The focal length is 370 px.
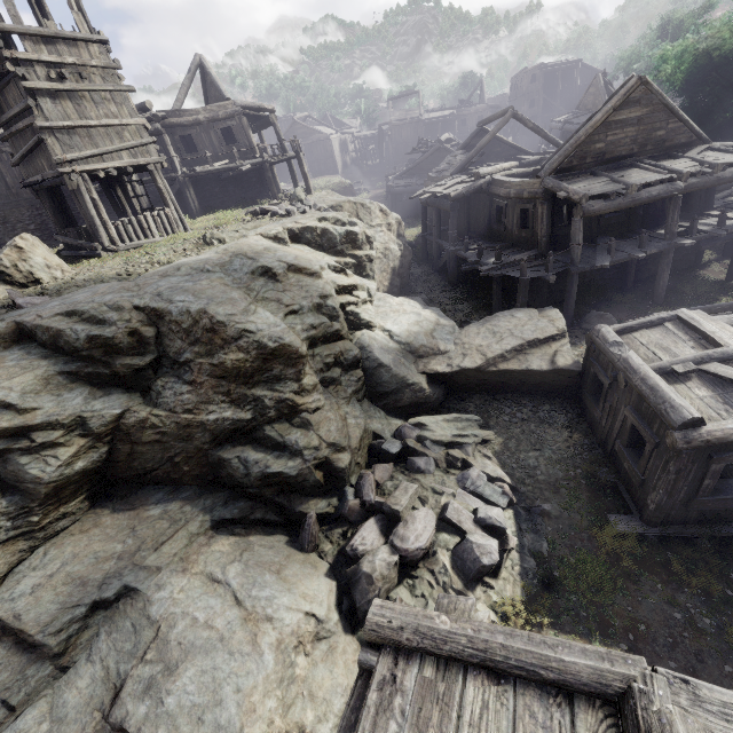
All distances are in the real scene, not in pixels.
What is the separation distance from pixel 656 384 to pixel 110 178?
21090 millimetres

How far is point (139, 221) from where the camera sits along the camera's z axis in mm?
14312

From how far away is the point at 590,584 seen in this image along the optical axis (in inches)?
300

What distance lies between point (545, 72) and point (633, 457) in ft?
197

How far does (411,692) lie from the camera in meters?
3.33

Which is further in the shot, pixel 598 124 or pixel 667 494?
pixel 598 124

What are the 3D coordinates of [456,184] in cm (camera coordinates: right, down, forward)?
(522, -1055, 2130)

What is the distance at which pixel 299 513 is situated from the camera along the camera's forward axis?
29.5 feet

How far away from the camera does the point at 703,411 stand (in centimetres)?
773

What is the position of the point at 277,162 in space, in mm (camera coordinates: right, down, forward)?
(-5517, -12708, 22781)

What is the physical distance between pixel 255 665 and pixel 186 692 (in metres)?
1.08

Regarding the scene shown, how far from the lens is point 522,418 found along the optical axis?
40.0ft

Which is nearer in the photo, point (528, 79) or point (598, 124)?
point (598, 124)

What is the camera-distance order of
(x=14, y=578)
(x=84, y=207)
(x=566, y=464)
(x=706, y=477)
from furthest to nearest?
(x=84, y=207), (x=566, y=464), (x=706, y=477), (x=14, y=578)

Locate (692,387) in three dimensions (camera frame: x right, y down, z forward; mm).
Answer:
(7432, 483, 8359)

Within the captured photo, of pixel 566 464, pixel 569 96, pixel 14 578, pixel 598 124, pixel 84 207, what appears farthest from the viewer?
pixel 569 96

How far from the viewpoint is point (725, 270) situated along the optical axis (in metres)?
18.6

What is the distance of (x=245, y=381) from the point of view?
8688 mm

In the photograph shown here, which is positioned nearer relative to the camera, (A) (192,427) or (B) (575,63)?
(A) (192,427)

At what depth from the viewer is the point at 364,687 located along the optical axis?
12.1ft

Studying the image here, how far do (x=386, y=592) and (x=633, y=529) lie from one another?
5931mm

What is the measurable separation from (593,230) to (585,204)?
11.3 feet

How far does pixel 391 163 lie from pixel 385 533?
59602mm
